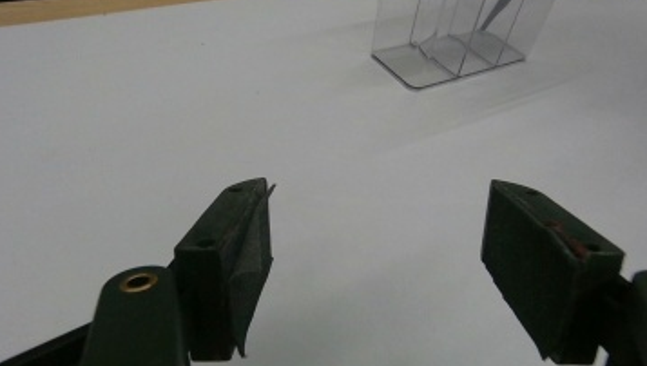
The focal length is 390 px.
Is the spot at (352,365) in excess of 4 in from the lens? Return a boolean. true
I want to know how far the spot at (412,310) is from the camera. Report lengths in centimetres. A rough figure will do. Its depth is about 17 cm.
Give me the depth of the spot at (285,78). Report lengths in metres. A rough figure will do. 0.28 m or so.
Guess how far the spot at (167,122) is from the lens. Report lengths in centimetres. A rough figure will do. The depth is 24 cm.
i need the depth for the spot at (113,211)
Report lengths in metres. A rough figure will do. About 0.19 m.
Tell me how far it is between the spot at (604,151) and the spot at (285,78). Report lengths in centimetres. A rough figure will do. The distance is about 22 cm.
